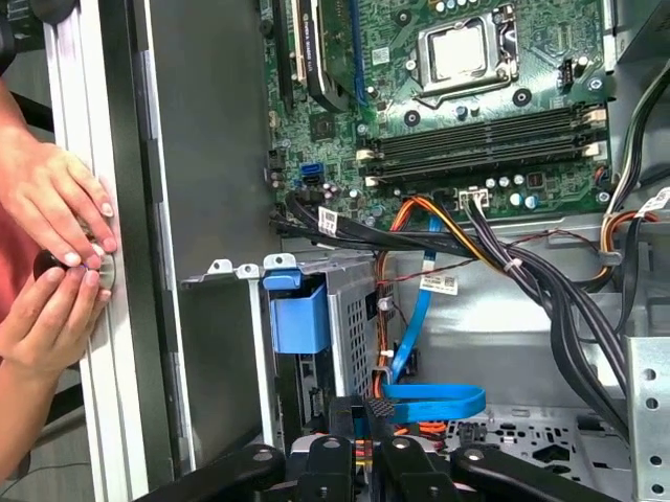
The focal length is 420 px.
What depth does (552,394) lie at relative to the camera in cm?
30.3

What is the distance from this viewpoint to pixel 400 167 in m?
0.308

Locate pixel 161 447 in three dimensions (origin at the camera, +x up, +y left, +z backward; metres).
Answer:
(-0.097, 0.088, -0.210)

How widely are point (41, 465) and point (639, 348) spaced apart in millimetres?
2008

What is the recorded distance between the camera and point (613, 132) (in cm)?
26.9

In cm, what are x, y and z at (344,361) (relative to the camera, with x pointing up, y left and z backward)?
(-5.2, -0.6, -20.7)

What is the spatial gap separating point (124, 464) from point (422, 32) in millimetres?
532

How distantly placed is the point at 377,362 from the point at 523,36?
24.1cm

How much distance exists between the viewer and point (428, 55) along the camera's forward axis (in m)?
0.298

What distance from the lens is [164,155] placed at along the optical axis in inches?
8.26

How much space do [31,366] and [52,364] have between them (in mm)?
19

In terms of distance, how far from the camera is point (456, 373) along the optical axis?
1.076 ft

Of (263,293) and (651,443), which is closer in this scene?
(651,443)

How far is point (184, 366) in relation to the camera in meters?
0.212

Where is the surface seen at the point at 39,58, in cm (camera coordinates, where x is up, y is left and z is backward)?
(76.4, 112.6, -157.1)

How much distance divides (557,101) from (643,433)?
0.705 ft

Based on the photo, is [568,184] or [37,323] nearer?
[568,184]

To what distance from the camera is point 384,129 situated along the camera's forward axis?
31.8 cm

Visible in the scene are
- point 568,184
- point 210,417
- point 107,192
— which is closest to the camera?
point 210,417

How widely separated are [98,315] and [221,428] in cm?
29.1

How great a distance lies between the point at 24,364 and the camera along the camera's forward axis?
42.8cm

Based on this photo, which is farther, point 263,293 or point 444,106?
point 444,106

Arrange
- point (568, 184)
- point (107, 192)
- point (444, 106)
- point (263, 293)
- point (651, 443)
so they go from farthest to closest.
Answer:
1. point (107, 192)
2. point (444, 106)
3. point (568, 184)
4. point (263, 293)
5. point (651, 443)
